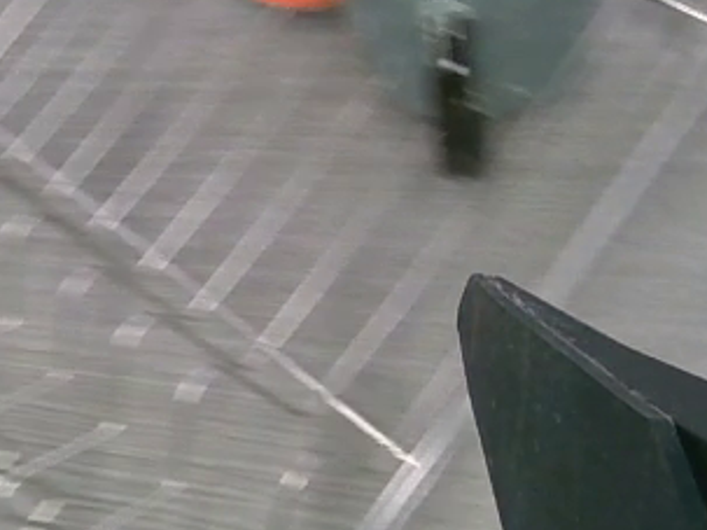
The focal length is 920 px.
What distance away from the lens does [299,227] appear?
0.381 metres

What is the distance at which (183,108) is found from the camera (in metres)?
0.410

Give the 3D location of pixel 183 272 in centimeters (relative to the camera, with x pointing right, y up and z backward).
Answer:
(-7.3, -0.3, -38.7)

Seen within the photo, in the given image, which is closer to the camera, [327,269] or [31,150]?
[327,269]

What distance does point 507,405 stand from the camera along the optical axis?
0.134m

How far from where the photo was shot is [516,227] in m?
0.363

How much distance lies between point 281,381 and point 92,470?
8.7 cm

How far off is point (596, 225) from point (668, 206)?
27 mm

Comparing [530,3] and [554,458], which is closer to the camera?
[554,458]

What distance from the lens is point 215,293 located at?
381 millimetres

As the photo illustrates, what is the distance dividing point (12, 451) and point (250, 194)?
150mm

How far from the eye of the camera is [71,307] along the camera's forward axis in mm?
393

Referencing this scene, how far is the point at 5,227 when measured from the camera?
0.413 metres

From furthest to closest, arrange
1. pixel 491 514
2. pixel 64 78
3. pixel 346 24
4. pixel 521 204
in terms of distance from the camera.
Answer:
pixel 64 78 > pixel 346 24 > pixel 521 204 > pixel 491 514

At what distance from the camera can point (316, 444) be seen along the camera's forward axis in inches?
13.98

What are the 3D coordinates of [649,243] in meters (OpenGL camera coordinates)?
(0.106, 0.008, -0.351)

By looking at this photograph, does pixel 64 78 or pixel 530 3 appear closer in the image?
pixel 530 3

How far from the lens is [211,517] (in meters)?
0.355

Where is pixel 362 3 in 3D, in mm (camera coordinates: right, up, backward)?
(3, 86, -297)

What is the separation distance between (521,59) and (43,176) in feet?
0.746

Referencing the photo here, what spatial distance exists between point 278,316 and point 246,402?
0.120ft

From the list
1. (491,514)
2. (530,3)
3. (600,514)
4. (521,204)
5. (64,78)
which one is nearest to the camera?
(600,514)

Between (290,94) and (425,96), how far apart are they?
0.280 ft
